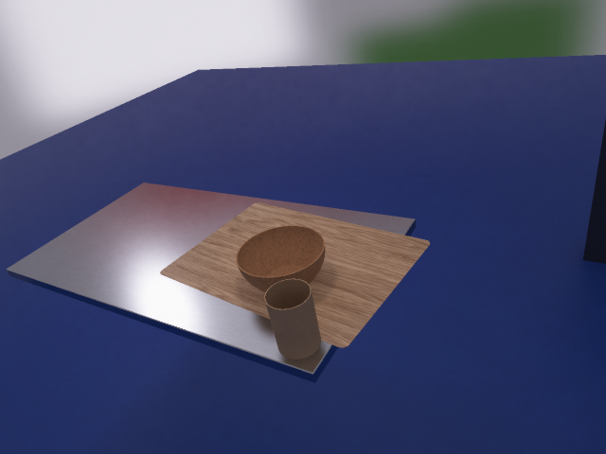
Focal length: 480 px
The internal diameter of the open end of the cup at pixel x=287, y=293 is 89 mm.
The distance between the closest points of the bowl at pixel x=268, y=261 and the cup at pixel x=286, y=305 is 66 mm.
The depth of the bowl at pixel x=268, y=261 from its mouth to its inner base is 89 mm.
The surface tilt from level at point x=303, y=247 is 59°.
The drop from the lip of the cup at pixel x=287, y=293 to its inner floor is 126 mm.
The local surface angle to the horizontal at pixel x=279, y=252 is 54°.
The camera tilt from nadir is 59°.
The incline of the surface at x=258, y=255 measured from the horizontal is 61°.
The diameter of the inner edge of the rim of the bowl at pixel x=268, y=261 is 209 mm.
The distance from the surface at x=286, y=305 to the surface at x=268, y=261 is 248 mm.
